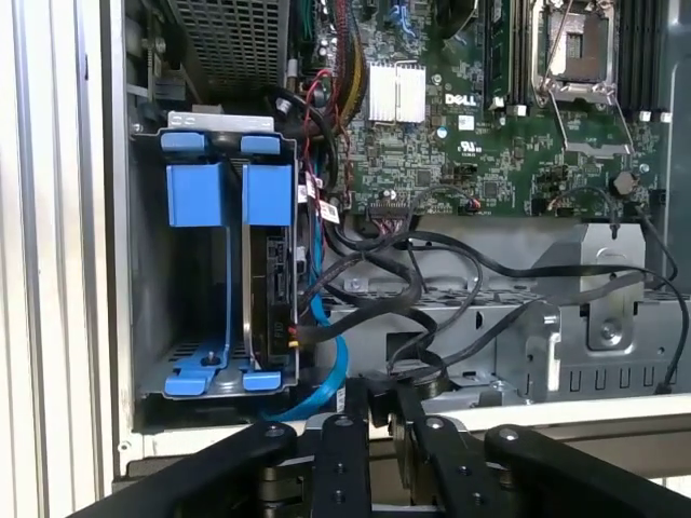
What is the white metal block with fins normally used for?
Drawing heat away from a chip
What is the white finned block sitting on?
The green circuit board
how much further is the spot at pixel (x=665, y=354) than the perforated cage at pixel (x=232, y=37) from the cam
Roughly 79 mm.
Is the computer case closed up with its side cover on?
No, the case is open and its insides are showing.
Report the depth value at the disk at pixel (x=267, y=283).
Roughly 195 mm.
